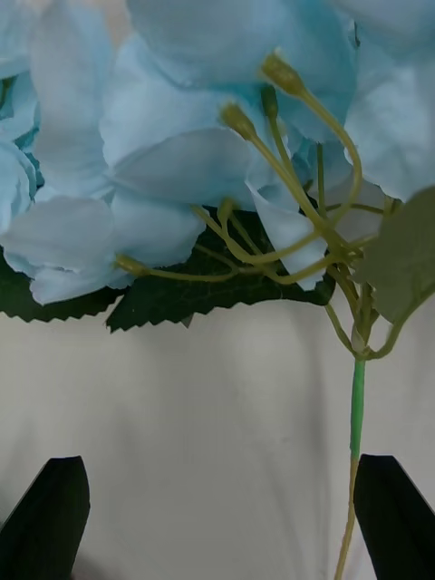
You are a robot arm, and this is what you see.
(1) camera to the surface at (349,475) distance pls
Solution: 15.7 centimeters
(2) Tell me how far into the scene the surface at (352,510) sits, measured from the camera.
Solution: 15.7 centimeters
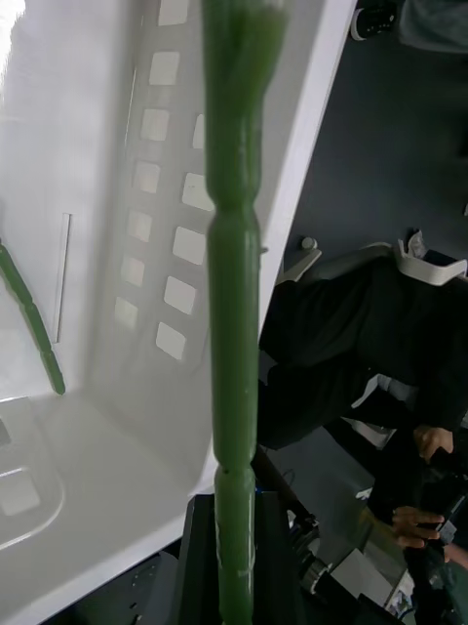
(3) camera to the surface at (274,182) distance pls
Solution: 15.0 centimeters
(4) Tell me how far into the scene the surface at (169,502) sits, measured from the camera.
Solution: 18.7 centimeters
